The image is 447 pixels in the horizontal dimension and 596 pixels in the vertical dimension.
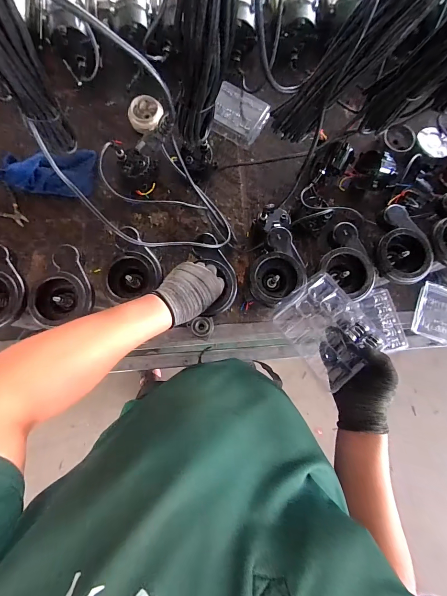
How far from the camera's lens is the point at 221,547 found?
0.212m

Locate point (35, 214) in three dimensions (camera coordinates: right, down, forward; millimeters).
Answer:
(-516, -229, 789)

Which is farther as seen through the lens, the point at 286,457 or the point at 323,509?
the point at 286,457

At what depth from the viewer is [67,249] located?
59.3cm

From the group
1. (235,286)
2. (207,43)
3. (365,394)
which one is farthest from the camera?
(235,286)

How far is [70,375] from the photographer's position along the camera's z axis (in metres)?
0.327

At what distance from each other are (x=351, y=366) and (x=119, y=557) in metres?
0.422

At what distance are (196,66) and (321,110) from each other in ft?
0.624

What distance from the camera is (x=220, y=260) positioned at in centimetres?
59.5

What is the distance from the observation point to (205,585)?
0.189 m

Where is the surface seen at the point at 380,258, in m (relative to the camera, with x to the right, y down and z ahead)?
(0.336, -0.085, 0.615)

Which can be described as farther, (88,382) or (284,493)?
(88,382)

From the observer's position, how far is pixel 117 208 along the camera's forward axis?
31.06 inches

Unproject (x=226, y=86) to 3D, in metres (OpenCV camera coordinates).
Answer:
(0.009, -0.622, 0.847)

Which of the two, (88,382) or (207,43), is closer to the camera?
(207,43)

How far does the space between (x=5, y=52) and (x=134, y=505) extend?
17.08 inches

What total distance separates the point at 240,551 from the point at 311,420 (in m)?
0.334

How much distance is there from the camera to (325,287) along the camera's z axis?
503 mm

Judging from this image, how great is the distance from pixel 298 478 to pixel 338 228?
486mm

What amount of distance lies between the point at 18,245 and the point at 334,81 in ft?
2.760

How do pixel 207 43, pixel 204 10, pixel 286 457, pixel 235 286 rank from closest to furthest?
pixel 204 10
pixel 207 43
pixel 286 457
pixel 235 286

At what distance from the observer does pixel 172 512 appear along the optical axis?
0.218m

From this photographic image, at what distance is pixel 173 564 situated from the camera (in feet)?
0.633
